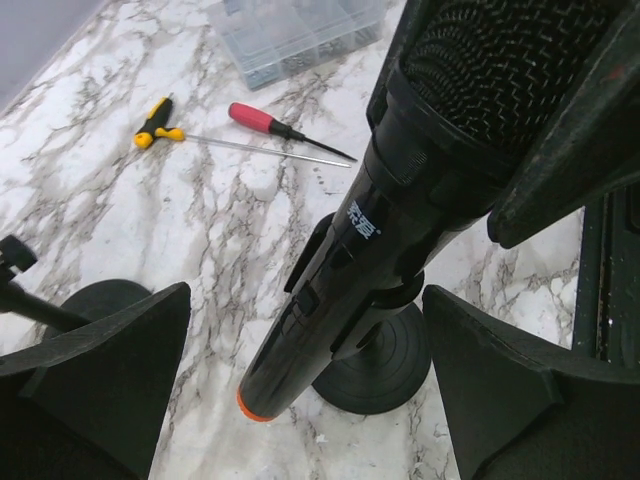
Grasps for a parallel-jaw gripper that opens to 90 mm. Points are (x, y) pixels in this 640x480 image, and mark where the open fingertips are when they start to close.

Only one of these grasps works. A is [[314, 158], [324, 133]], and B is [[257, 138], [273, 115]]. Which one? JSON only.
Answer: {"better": "B", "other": "off_balance"}

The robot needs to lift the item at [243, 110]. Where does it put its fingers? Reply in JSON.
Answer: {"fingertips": [[267, 142], [282, 119]]}

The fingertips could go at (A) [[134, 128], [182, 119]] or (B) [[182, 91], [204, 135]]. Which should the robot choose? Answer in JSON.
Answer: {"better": "A", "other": "misses"}

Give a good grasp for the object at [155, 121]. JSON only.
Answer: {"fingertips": [[131, 131], [184, 117]]}

